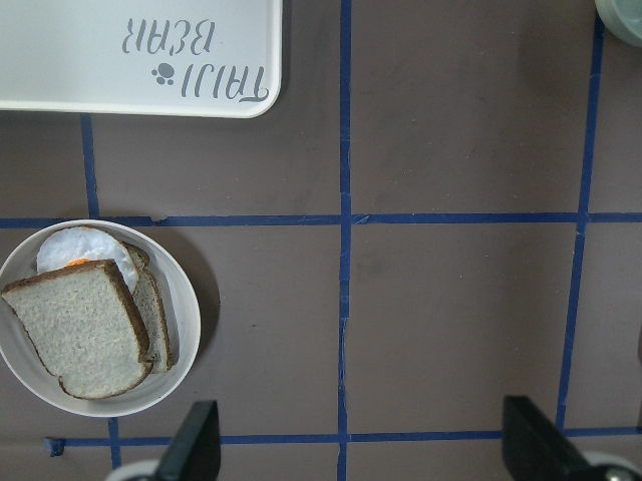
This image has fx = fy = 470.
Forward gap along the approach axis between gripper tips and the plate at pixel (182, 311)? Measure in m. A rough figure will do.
~0.31 m
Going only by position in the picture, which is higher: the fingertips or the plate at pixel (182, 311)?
The plate at pixel (182, 311)
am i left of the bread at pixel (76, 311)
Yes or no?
No
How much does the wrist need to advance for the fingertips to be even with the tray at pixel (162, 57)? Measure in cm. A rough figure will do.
~29 cm
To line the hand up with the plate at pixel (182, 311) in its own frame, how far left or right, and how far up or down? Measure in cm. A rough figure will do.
Left: 15 cm, down: 5 cm
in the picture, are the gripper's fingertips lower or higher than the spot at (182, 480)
Higher
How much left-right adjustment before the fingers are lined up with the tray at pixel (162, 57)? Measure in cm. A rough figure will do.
Left: 16 cm
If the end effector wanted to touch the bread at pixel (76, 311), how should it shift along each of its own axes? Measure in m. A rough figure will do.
Left: 0.24 m, down: 0.04 m, forward: 0.26 m
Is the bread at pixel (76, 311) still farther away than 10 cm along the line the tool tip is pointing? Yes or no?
Yes
